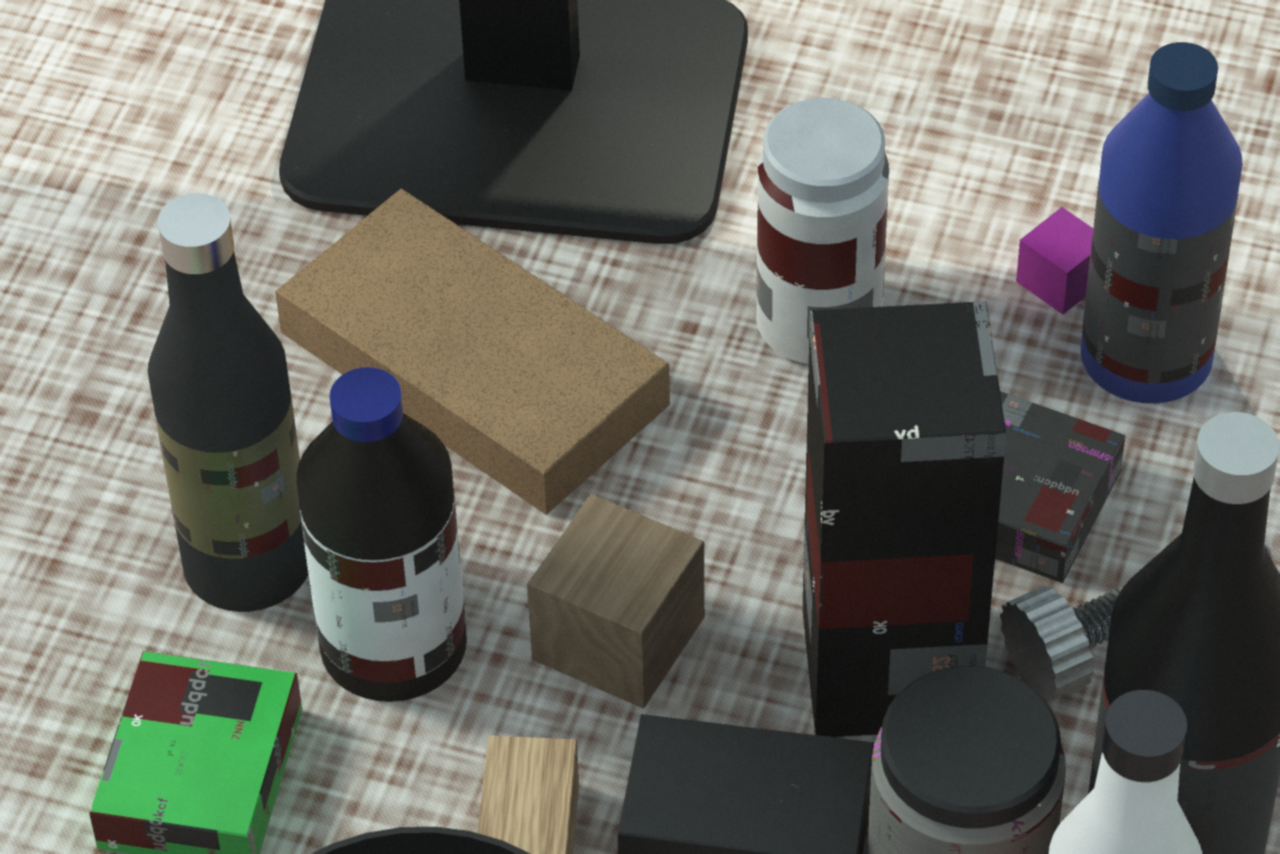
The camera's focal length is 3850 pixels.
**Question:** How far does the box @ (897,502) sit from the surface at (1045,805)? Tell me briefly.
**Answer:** 0.14 m or so.

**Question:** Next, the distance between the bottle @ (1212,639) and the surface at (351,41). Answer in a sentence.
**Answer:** That's roughly 0.68 m.

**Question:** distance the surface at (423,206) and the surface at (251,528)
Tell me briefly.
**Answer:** 0.23 m

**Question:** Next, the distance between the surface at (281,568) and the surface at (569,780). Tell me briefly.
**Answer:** Around 0.18 m, point to point.

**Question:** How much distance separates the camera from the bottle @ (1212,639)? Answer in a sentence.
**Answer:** It's 1.47 m away.

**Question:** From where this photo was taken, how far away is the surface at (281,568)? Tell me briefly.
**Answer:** Looks like 1.74 m.

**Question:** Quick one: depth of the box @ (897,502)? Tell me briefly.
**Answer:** Around 1.57 m.

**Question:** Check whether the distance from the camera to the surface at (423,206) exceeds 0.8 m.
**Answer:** yes

